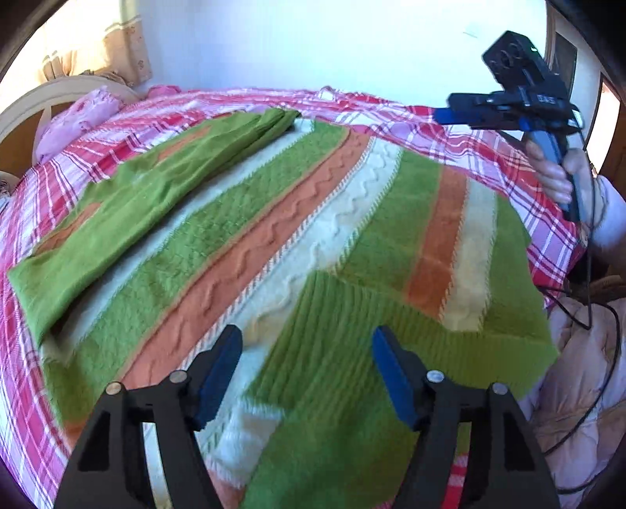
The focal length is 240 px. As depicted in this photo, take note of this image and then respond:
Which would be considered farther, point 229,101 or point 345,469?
point 229,101

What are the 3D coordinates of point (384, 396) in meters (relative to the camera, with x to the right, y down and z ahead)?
(0.041, 0.067, 0.107)

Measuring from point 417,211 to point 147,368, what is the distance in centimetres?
25.0

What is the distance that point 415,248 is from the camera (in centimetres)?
17.6

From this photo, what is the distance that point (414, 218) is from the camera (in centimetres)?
19.9

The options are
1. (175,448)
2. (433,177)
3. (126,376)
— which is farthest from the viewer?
(433,177)

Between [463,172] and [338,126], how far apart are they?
0.184m

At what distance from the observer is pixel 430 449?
42 millimetres

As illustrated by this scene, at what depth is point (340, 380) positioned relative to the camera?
0.372 feet

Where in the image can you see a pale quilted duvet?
(579,392)

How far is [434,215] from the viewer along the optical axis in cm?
20.4

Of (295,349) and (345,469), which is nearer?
(345,469)

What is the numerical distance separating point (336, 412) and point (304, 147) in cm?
26.9

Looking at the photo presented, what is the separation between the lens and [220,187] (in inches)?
8.36

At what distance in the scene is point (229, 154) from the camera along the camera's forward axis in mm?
232

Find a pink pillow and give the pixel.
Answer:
(78, 121)

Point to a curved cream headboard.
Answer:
(24, 114)

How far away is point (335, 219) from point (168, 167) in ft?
0.687

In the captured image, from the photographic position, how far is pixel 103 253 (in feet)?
0.490

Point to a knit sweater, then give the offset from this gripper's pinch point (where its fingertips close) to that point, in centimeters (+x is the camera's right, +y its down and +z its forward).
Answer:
(274, 219), offset (-2.4, -7.2, 5.4)

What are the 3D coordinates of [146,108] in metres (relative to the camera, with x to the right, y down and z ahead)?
(-0.644, -0.640, 0.642)
